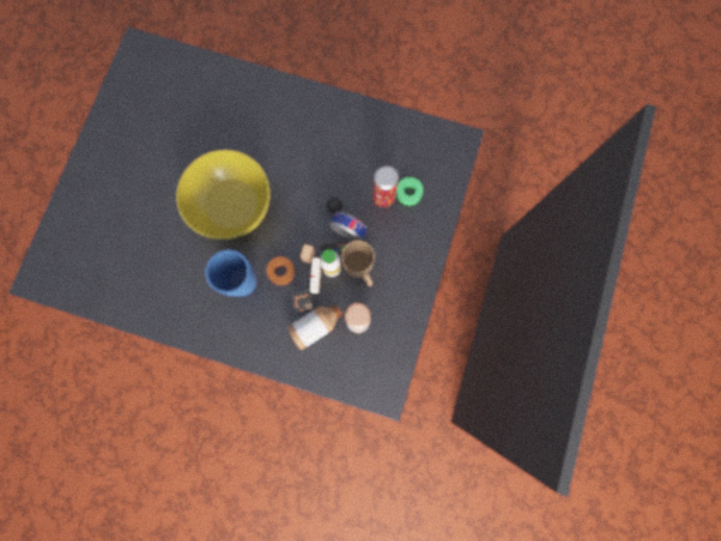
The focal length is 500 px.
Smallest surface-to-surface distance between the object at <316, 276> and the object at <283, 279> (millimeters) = 45 mm
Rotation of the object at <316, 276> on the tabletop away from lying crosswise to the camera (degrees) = 87 degrees
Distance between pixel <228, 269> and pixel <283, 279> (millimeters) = 128 mm
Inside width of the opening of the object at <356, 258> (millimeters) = 69 mm
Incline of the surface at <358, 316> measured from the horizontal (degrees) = 0 degrees
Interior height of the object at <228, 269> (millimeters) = 132 mm
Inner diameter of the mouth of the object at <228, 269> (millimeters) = 84 mm
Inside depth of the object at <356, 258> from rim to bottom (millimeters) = 77 mm
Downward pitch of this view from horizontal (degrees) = 80 degrees
